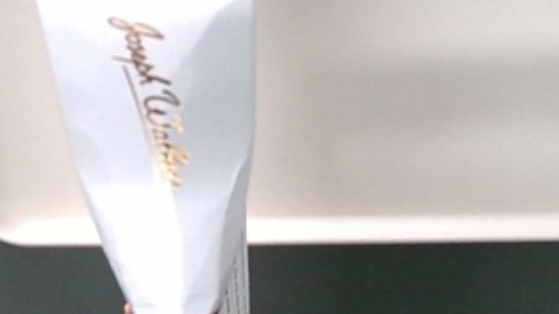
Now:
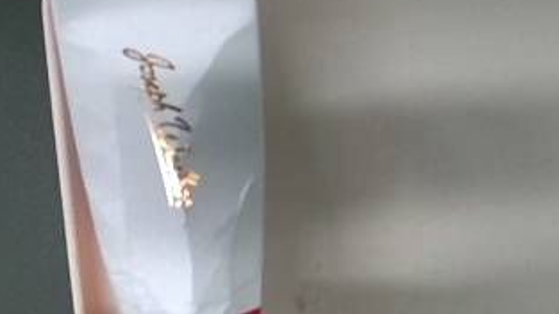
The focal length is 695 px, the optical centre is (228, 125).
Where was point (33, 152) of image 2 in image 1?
out of view
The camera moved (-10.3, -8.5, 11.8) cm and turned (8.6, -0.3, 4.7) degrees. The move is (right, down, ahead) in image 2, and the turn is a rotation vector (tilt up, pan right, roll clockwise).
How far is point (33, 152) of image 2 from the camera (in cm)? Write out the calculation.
Match in image 1: out of view, so can't triangulate
Depth by eye ≈ 22.0 cm
